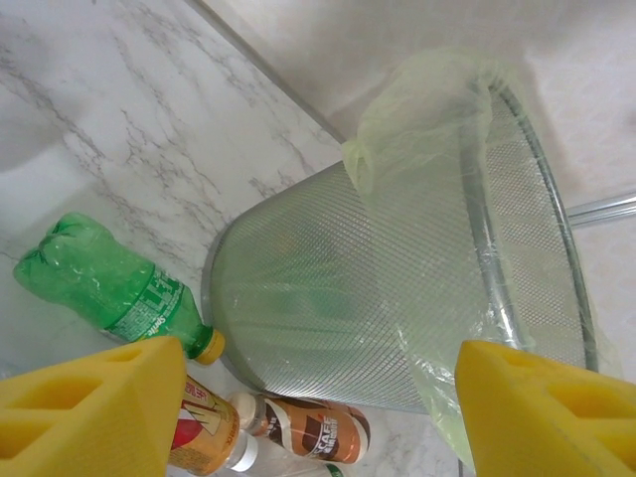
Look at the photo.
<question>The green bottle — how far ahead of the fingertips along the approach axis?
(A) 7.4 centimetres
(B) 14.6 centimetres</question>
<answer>B</answer>
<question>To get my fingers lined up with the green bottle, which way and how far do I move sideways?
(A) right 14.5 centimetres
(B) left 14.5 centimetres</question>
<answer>B</answer>
